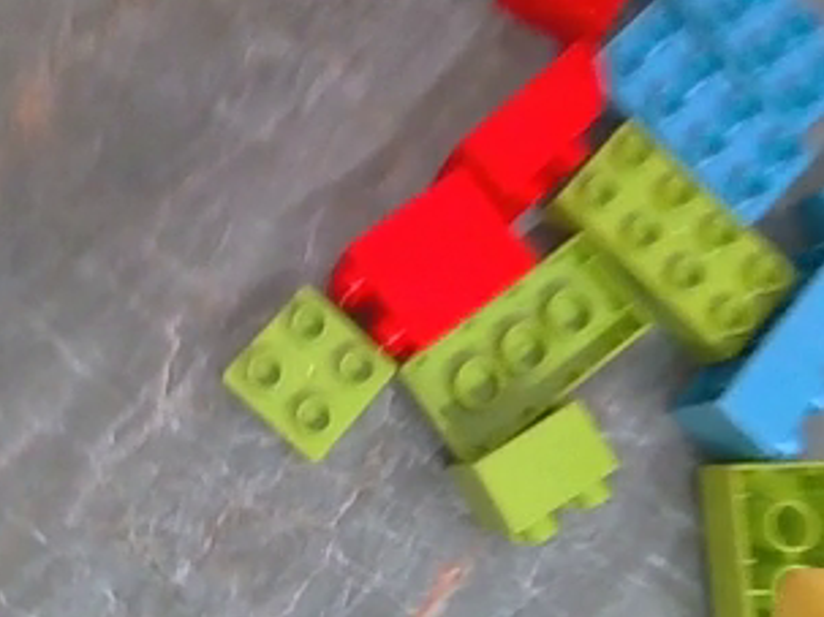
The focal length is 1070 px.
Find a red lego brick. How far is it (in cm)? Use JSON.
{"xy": [441, 254], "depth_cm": 26.6}
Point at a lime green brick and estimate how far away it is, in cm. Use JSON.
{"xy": [308, 371], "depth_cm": 26.5}
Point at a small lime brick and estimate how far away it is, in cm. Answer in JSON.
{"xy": [713, 275], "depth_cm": 28.8}
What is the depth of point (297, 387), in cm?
26.4
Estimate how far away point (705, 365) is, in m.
0.296
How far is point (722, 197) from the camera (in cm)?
29.5
